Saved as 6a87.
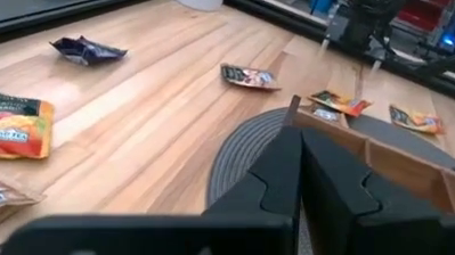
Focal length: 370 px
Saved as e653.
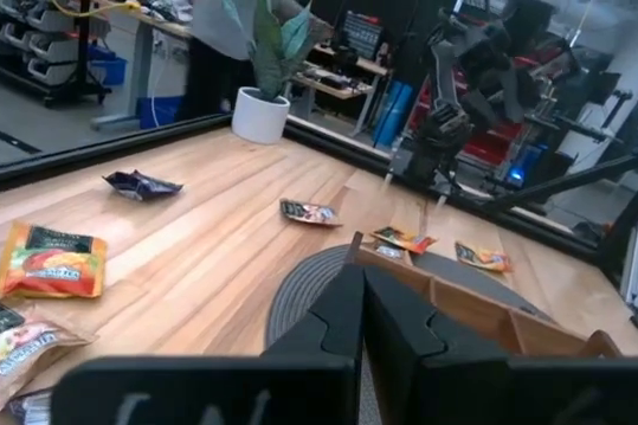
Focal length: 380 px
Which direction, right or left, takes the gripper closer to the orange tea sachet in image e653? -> Left
